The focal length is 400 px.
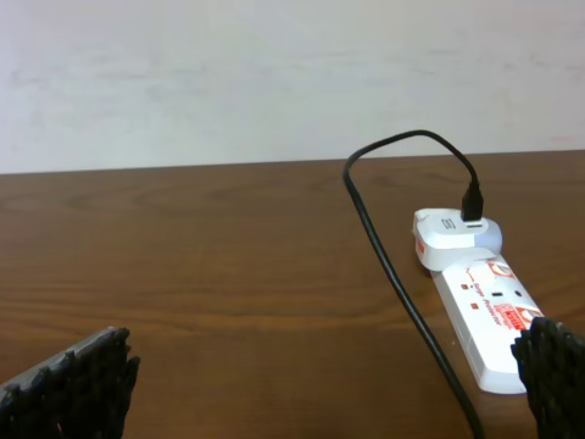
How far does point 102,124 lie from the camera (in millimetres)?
603

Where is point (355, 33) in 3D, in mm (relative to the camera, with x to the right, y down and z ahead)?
(85, -250, 525)

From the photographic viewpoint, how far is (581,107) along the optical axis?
0.560 meters

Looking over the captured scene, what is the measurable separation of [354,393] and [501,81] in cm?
49.5

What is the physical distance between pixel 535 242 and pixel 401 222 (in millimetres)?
137

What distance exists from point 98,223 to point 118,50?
0.794 ft

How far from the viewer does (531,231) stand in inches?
16.09

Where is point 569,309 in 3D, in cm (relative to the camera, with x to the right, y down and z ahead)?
(22.8, 7.4, 31.1)

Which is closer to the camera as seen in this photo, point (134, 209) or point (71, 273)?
point (71, 273)

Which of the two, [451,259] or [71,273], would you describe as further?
[71,273]

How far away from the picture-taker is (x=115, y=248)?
1.460ft

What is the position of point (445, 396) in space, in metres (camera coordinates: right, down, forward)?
(0.101, 0.117, 0.255)

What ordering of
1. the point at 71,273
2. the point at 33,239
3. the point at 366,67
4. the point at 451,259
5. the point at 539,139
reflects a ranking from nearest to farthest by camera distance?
the point at 451,259 < the point at 71,273 < the point at 33,239 < the point at 366,67 < the point at 539,139

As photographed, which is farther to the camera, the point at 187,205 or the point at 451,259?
the point at 187,205

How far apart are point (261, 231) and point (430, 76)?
1.086ft

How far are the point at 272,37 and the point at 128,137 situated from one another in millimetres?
264

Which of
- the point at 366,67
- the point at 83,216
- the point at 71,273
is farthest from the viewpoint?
the point at 366,67

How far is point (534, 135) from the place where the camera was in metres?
0.585

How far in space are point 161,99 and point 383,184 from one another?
34.1 cm

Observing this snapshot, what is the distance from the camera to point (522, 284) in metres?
0.340

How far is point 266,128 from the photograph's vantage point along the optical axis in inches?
23.57

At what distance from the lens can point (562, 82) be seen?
54.3 centimetres

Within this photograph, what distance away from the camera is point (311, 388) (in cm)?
27.2
